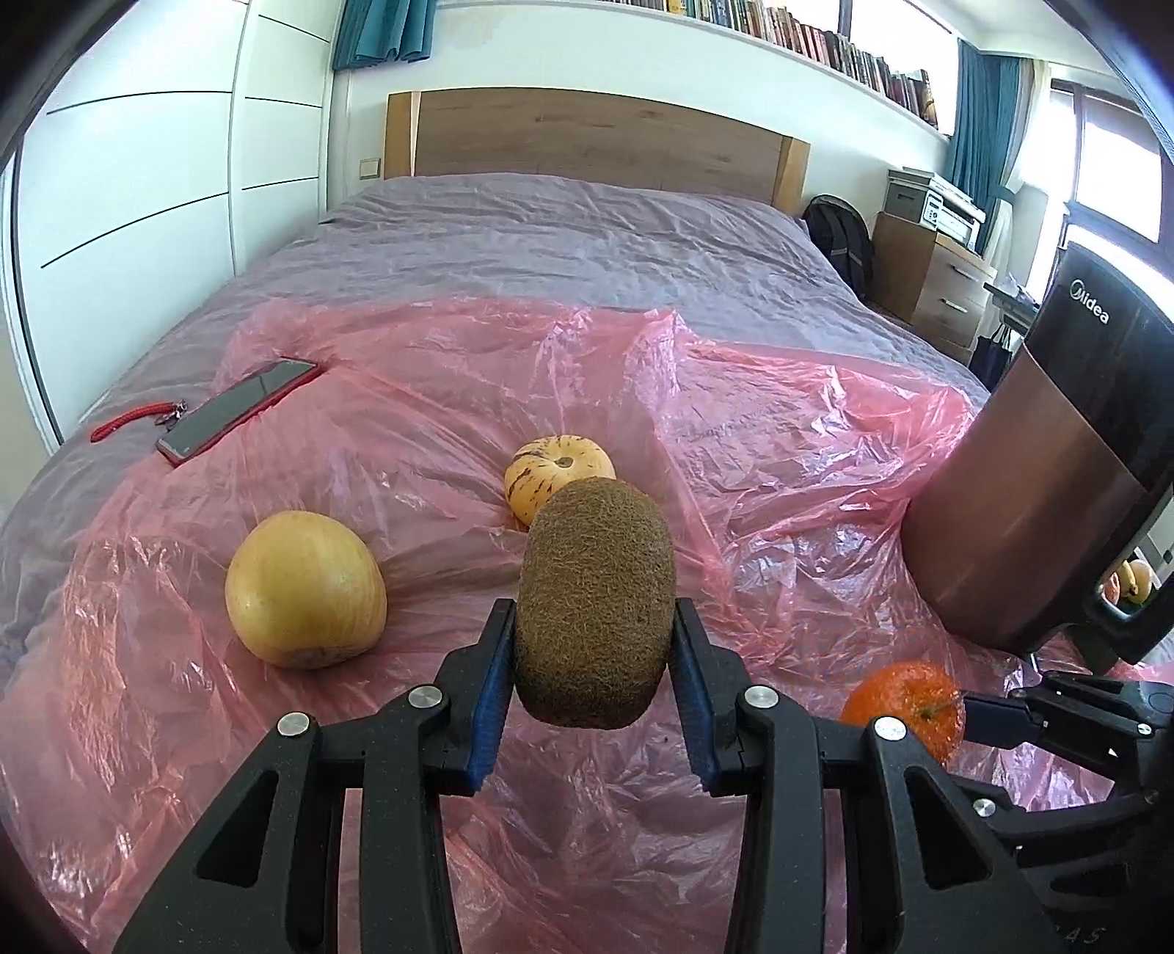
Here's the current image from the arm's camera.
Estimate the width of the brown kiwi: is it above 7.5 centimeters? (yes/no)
No
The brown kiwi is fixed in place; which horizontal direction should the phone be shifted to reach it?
right
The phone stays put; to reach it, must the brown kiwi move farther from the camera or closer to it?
farther
